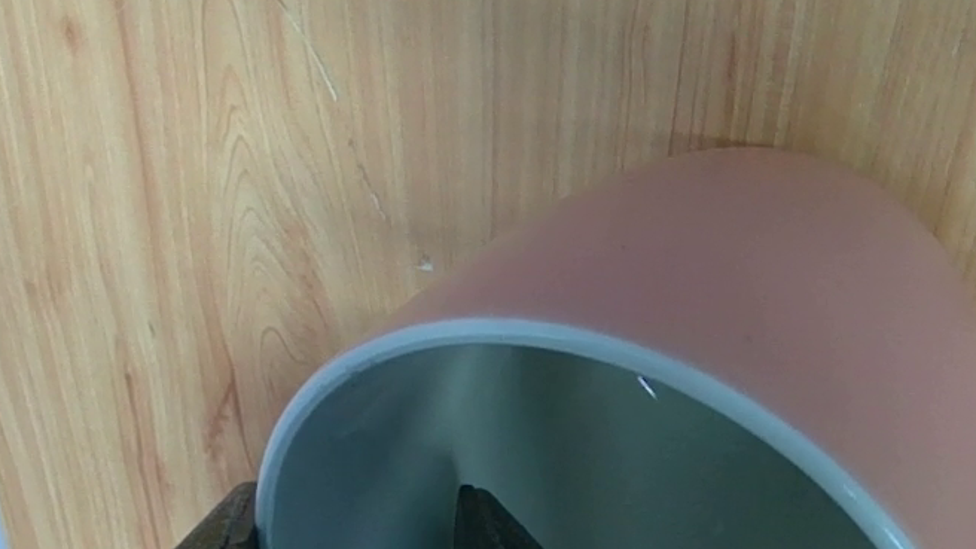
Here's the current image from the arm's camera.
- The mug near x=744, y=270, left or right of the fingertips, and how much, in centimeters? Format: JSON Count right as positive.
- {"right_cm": 4.2}
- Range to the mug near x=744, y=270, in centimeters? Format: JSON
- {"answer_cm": 10.5}
